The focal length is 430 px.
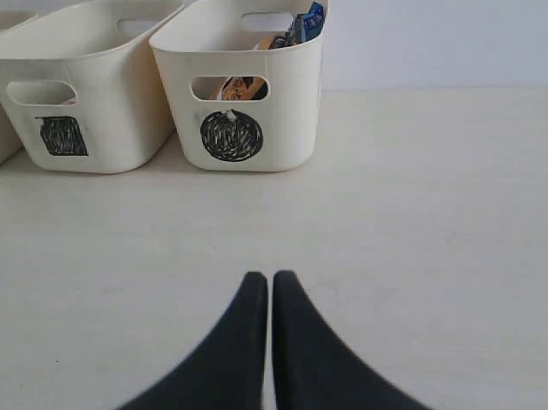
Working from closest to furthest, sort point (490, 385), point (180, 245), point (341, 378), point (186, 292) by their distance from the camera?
point (341, 378) < point (490, 385) < point (186, 292) < point (180, 245)

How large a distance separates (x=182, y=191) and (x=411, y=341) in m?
0.278

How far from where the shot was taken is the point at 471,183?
17.44 inches

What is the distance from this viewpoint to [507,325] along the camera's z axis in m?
0.309

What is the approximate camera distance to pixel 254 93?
0.438m

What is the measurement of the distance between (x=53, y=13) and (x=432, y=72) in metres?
0.534

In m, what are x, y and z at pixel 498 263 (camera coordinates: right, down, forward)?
(0.183, 0.047, 0.355)

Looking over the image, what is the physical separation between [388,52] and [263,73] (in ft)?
0.969

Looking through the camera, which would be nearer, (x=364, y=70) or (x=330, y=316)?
(x=330, y=316)

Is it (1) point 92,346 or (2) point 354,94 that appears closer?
(1) point 92,346

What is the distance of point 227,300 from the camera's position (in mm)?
346

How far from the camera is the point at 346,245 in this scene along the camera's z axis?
15.12 inches

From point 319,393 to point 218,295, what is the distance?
11.56 inches

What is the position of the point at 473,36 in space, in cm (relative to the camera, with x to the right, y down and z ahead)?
(27.5, -23.3, 58.8)

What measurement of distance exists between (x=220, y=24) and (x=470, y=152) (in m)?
0.376

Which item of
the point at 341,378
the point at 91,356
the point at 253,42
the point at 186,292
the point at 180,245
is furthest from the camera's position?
the point at 253,42

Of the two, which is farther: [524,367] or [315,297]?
[315,297]

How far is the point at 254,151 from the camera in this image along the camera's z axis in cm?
46.3

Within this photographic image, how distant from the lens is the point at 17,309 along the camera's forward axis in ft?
1.163

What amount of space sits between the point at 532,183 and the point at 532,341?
19.8cm

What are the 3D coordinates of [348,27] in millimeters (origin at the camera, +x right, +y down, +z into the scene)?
(106, -252, 600)

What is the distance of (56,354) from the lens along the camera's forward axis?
1.043 feet

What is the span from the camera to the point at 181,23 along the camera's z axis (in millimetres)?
521
